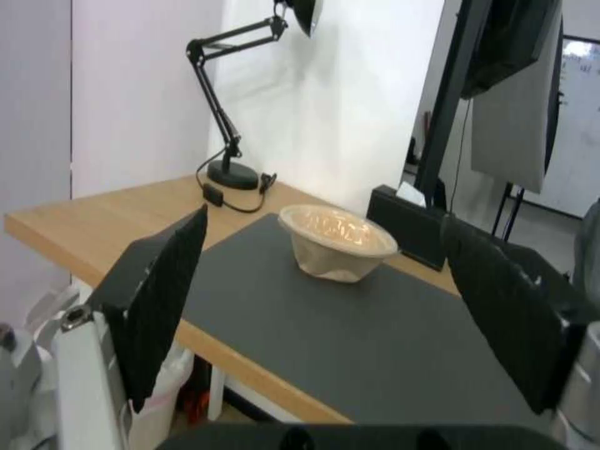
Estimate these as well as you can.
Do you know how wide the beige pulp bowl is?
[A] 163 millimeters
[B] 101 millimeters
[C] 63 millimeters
[A] 163 millimeters
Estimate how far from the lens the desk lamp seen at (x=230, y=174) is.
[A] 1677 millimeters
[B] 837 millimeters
[B] 837 millimeters
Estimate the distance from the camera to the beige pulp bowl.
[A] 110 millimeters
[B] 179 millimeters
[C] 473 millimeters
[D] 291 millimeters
[C] 473 millimeters
